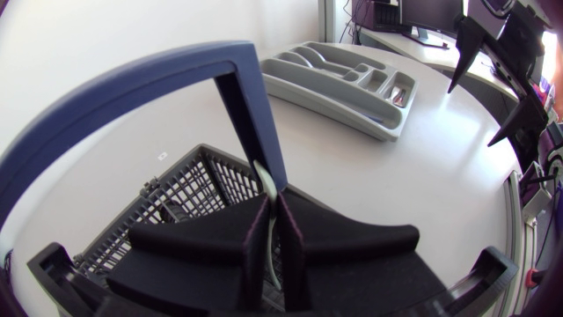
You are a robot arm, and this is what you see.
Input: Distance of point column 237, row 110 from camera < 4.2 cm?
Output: no
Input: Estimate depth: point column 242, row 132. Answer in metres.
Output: 0.078 m
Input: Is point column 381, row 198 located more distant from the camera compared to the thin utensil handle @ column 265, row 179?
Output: yes
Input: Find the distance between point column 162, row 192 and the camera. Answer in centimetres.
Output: 13.7 cm
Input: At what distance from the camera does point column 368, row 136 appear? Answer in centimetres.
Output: 31.2 cm
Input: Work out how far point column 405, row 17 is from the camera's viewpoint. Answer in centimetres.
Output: 73.0 cm
